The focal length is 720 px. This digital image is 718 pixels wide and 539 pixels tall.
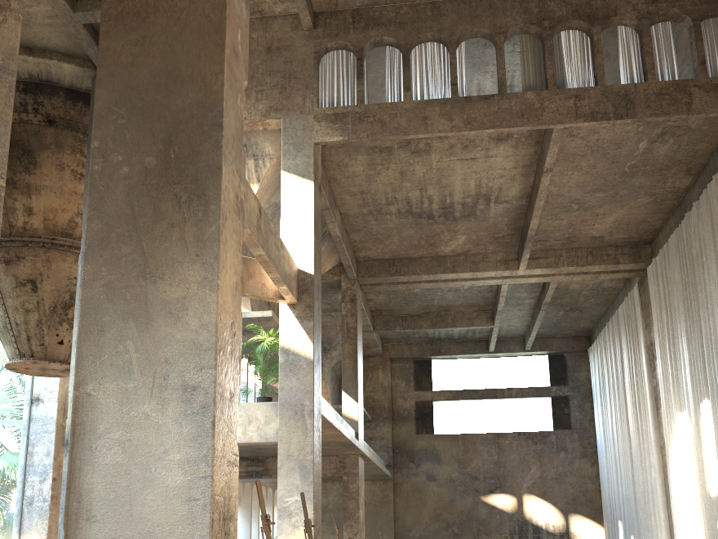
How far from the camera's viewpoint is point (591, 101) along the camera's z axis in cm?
1331

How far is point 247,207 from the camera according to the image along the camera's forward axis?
980 centimetres

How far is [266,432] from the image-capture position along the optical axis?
1231 centimetres

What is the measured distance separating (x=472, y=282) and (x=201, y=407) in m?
16.4

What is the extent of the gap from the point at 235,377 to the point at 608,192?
13392 millimetres

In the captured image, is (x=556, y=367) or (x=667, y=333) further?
(x=556, y=367)

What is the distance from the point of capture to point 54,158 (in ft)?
26.2

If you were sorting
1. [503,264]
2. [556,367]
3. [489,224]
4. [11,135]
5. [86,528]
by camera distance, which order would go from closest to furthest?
[86,528], [11,135], [489,224], [503,264], [556,367]

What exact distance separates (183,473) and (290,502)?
690cm

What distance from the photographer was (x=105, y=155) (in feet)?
19.6

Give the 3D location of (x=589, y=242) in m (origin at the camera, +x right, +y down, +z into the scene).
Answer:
(6.24, -0.72, 19.63)

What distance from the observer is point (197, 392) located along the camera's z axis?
5168 mm

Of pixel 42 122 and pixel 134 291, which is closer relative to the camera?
pixel 134 291

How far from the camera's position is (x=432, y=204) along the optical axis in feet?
57.3

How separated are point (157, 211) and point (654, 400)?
17.2 m

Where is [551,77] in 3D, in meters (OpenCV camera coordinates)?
(3.48, -3.43, 13.59)

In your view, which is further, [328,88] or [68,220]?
[328,88]

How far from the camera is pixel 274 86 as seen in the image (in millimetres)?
14280

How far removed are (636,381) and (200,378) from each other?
18.2 meters

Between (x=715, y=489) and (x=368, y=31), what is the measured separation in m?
11.6

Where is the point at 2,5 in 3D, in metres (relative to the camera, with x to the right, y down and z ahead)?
(-2.65, -1.94, 5.77)

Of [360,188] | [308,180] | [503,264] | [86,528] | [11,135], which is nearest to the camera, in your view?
[86,528]

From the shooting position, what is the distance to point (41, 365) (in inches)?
324
